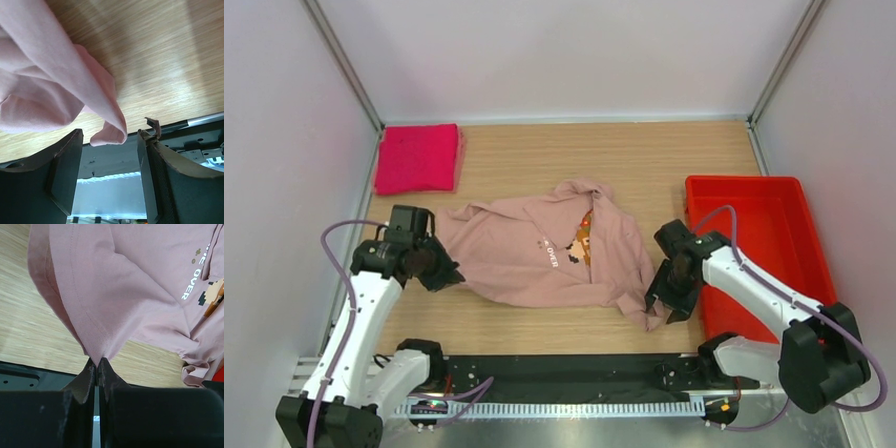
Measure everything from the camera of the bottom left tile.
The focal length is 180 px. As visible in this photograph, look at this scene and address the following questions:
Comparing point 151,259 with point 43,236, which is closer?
point 43,236

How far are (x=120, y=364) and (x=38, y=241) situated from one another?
0.857ft

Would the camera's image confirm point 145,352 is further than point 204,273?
Yes

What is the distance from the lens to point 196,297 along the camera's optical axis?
0.349m

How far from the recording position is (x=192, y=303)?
0.354m

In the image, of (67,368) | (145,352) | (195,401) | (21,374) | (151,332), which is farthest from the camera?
(145,352)

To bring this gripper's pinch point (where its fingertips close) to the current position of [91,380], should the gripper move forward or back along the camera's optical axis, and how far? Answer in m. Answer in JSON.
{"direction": "back", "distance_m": 0.055}

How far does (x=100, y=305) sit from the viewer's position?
25.8 centimetres

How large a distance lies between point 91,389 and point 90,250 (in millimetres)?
178

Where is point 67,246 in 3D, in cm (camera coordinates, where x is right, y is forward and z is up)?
(-4.9, 19.6, 9.8)

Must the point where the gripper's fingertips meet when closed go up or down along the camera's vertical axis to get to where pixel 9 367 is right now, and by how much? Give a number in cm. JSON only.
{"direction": "down", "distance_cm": 2.9}

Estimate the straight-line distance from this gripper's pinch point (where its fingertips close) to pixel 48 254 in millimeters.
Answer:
132

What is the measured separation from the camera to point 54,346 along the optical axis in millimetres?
282

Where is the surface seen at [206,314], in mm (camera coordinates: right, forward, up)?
(195, 386, 45)

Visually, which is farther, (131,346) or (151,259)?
(131,346)

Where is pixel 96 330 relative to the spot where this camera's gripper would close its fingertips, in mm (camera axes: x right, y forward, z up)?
(-4, 23, 24)

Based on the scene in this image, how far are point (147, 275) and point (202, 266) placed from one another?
11.8 centimetres

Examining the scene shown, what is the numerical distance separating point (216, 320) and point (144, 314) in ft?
0.655

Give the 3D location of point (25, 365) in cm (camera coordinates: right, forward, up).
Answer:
(-13.6, 28.1, -4.7)

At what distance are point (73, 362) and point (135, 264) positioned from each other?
18.5cm

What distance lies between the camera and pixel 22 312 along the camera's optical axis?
0.232 meters

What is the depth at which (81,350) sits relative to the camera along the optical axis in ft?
1.015

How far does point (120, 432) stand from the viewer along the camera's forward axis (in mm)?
31

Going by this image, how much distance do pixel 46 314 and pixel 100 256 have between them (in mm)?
105

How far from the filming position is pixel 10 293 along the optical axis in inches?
8.41

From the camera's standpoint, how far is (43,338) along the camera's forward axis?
0.267 metres

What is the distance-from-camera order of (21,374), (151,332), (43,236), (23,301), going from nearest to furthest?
(43,236)
(23,301)
(21,374)
(151,332)
